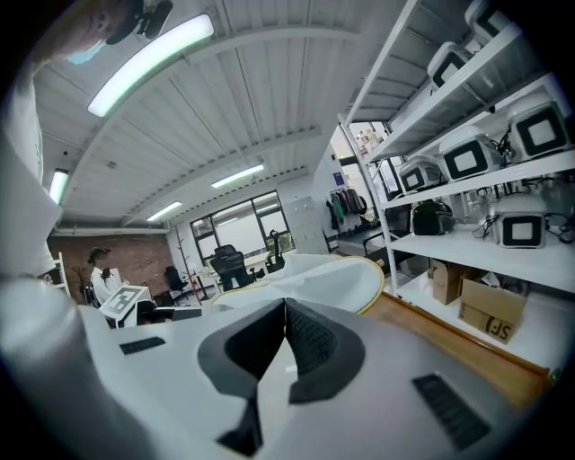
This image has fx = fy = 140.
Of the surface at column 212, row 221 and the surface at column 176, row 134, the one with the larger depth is the surface at column 212, row 221.
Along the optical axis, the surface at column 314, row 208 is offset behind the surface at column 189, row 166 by one hundred seventy centimetres.
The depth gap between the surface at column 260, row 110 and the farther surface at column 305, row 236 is two hundred thirty-four centimetres.
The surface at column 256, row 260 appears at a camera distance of two hundred twenty-two centimetres.
